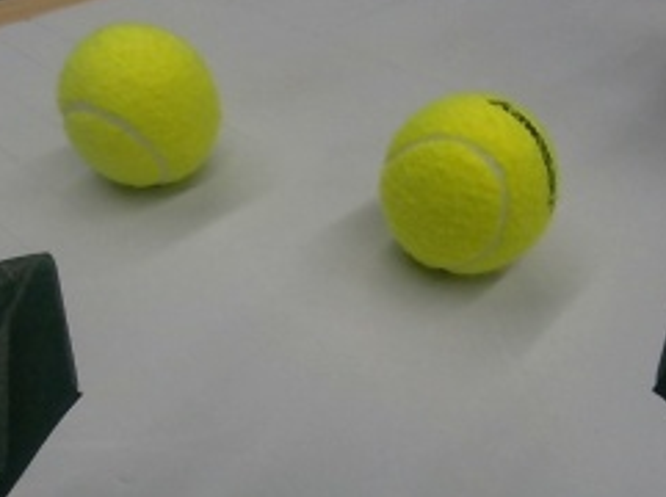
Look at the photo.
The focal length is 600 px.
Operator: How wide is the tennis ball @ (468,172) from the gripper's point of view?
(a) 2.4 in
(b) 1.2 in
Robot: a
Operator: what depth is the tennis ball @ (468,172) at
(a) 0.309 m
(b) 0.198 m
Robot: b
